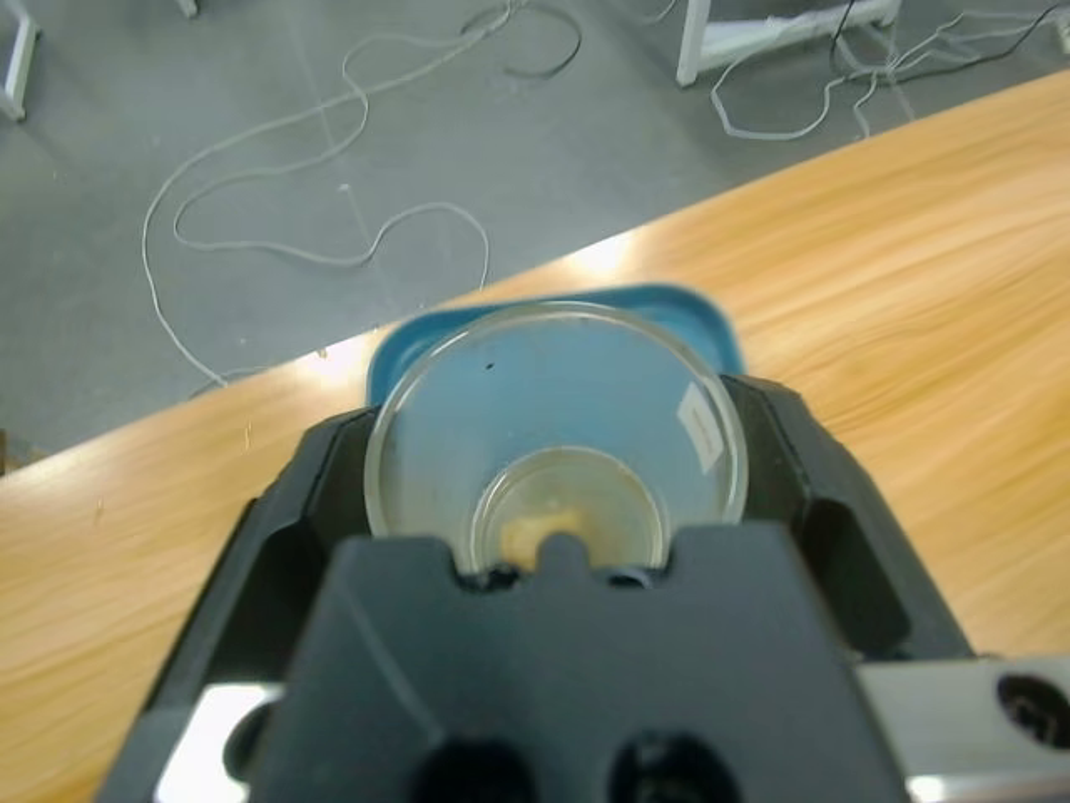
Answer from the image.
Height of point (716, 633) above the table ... 15.1 cm
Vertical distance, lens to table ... 20.4 cm
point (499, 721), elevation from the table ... 15.6 cm
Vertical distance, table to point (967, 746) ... 15.1 cm
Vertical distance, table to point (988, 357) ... 0.0 cm
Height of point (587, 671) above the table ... 15.3 cm
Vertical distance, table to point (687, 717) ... 15.5 cm
